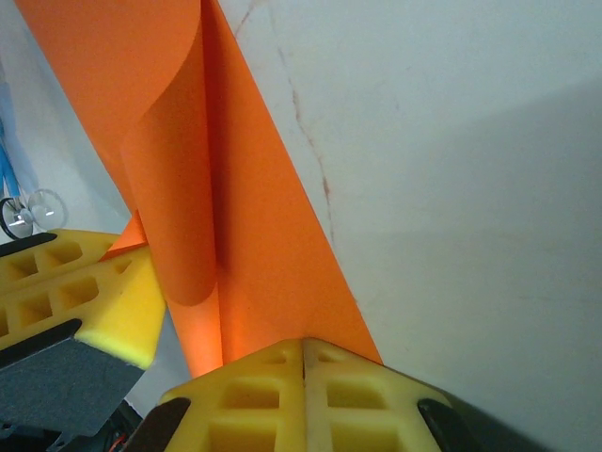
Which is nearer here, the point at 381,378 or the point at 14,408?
the point at 381,378

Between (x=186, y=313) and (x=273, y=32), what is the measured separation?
86 mm

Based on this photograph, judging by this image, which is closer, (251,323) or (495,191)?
(495,191)

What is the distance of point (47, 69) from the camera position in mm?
170

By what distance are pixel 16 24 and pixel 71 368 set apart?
17.6 centimetres

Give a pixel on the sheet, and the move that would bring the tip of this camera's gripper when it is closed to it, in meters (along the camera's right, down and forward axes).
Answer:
(274, 236), offset (-0.007, -0.031, -0.010)

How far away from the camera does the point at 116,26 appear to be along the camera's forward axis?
10.5 cm

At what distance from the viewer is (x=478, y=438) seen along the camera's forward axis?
0.064m

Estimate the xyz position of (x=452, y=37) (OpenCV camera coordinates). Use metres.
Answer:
(0.019, -0.023, 0.045)

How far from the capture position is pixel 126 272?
0.393 ft

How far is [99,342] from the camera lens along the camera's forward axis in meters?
0.107

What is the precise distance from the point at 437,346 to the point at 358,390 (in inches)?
0.75

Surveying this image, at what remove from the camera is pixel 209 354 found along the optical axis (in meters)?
0.130

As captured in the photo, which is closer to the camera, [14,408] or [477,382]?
[477,382]

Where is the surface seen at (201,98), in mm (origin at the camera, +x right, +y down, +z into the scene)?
(-21, -27, 78)

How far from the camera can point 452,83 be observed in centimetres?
4.7

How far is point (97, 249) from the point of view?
0.128 meters

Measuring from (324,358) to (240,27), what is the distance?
70 millimetres
